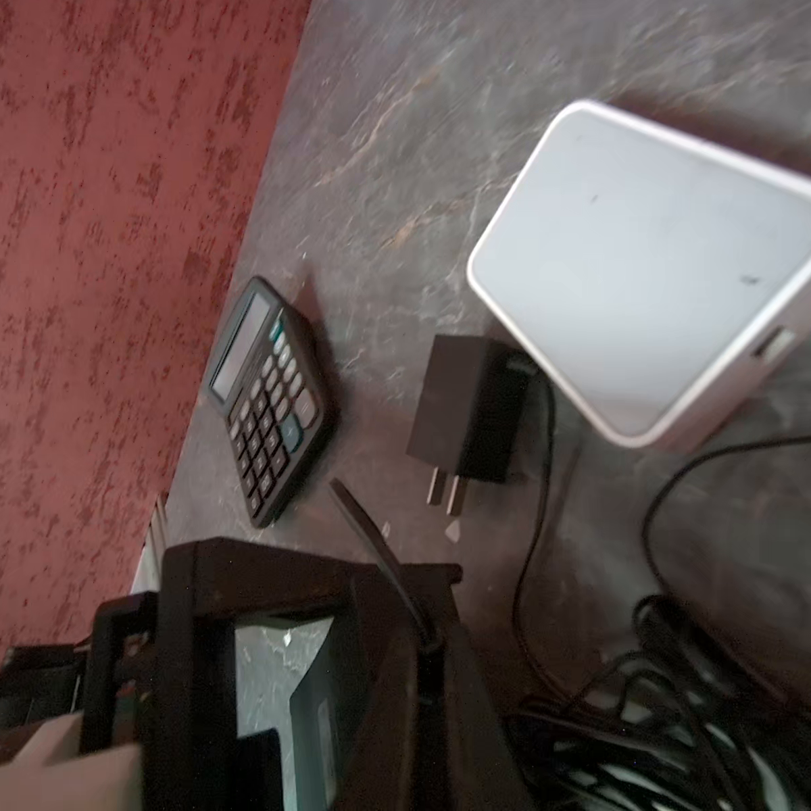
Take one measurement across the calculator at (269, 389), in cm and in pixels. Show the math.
Actual span: about 15.3 cm
Endpoints: (239, 295), (300, 484)
Span in pixels = sqrt((300 - 239)^2 + (484 - 295)^2) = 199 px
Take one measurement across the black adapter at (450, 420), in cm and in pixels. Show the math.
Actual span: about 4.0 cm
Endpoints: (416, 410), (513, 439)
Span in pixels = sqrt((513 - 416)^2 + (439 - 410)^2) = 101 px
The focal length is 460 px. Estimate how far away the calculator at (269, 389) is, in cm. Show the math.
Distance from the camera = focal length * actual span / span in pixels = 460 * 15.3 / 199 = 35.4 cm
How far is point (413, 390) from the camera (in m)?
0.235
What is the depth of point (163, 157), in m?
0.572
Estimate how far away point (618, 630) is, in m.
0.133
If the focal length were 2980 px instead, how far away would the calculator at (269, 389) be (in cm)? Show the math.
Distance from the camera = focal length * actual span / span in pixels = 2980 * 15.3 / 199 = 229.1 cm
